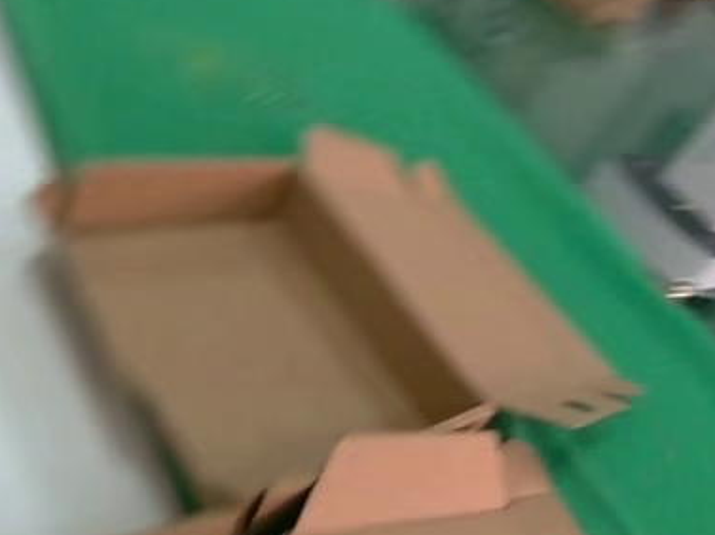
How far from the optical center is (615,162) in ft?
8.156

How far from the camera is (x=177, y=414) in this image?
42.1 cm

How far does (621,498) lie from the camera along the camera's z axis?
53.3 cm

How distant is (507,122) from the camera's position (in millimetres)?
951

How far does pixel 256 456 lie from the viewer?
1.391 ft

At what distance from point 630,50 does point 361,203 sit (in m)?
4.835

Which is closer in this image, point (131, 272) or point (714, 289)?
point (131, 272)

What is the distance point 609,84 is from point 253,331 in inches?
162.82

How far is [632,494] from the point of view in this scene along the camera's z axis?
54.1 centimetres

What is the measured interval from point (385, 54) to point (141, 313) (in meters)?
0.601

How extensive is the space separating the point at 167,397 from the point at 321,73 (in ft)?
1.660

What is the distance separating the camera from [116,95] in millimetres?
631

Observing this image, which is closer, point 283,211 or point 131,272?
point 131,272

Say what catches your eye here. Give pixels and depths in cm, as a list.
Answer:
- bare tray (226, 323): 48.9 cm

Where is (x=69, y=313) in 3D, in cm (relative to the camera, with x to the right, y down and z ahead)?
(-17.3, 2.8, 44.7)

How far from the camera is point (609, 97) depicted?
4.035 meters

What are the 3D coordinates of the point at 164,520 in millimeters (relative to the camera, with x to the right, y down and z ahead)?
(-99, 130, 378)

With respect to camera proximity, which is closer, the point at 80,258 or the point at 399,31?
the point at 80,258
